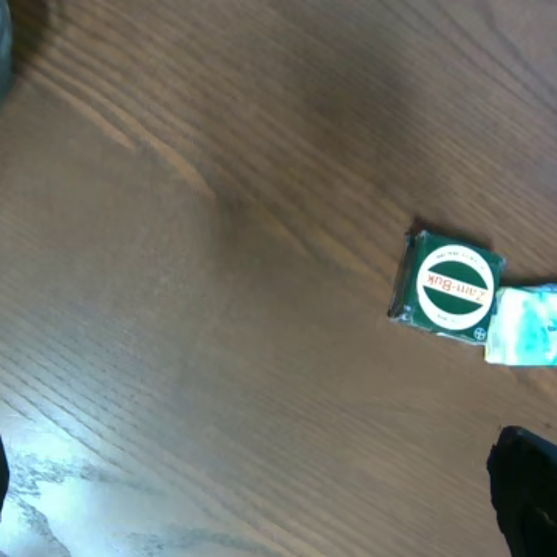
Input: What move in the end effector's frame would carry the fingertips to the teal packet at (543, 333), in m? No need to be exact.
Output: 0.20m to the right, 0.11m down, 0.21m forward
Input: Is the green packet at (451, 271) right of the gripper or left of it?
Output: Right
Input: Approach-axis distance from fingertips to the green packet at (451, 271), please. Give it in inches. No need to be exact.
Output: 9in
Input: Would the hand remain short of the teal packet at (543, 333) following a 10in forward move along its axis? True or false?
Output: False
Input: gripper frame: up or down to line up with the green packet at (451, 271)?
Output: Down
